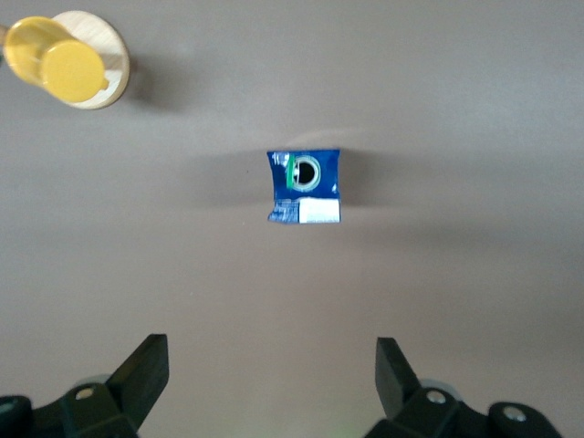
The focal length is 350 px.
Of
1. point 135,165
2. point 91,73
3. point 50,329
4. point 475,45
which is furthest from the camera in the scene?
point 50,329

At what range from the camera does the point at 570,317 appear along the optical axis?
568 mm

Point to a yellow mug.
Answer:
[68,63]

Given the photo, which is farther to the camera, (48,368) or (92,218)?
(48,368)

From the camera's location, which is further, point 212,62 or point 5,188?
point 5,188

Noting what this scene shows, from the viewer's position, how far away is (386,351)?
0.443 ft

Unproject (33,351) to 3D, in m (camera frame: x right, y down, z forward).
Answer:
(-0.476, 0.235, 0.638)

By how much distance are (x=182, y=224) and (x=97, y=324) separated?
0.817ft

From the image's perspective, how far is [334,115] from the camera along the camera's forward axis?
0.514 m

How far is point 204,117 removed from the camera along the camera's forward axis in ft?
1.720

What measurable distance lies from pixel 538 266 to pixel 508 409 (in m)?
0.558

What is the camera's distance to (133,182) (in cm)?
55.4

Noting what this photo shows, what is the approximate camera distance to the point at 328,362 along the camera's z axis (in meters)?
0.612

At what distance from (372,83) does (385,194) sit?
0.162 m

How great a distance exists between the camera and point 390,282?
1.873 ft

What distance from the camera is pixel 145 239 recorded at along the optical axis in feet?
1.888

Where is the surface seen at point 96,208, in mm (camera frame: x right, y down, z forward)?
(-320, -23, 567)

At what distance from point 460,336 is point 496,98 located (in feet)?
1.237
